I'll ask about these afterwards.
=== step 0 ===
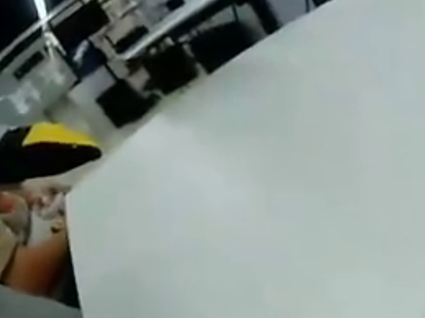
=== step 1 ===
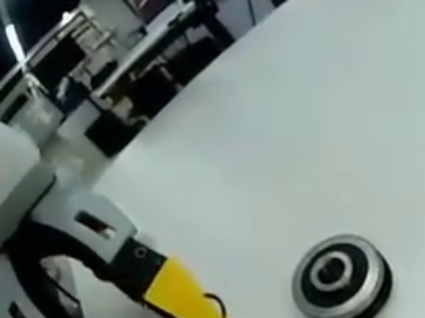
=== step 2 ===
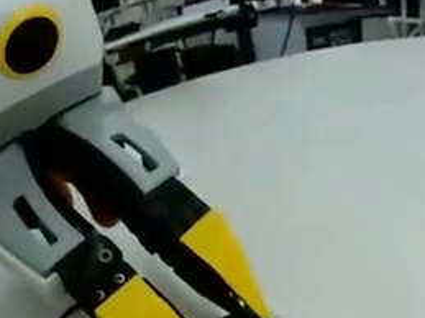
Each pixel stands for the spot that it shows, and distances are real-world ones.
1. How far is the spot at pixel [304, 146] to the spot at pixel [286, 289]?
Approx. 6.4 inches.
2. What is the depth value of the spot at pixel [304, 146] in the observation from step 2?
Approx. 11.7 inches.
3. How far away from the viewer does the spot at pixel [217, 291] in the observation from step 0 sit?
Approx. 7.3 inches.
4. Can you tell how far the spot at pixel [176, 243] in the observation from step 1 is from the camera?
Approx. 10.4 inches.
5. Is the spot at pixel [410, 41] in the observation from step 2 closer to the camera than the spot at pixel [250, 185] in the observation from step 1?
No.
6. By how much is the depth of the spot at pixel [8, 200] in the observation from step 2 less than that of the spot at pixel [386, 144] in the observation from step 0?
3.6 inches.
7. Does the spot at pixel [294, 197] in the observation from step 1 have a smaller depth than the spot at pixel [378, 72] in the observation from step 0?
Yes.
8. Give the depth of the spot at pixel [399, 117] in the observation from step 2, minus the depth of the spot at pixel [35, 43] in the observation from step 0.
-169.6 inches.
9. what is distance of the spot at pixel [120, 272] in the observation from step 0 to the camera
Approx. 9.9 inches.
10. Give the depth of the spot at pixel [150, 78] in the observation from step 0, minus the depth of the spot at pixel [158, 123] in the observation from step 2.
124.4 inches.
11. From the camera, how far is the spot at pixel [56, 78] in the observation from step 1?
Approx. 136.5 inches.
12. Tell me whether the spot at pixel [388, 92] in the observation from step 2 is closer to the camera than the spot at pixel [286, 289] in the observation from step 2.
No.
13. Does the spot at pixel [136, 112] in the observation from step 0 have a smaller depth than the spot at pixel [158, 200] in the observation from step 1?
No.
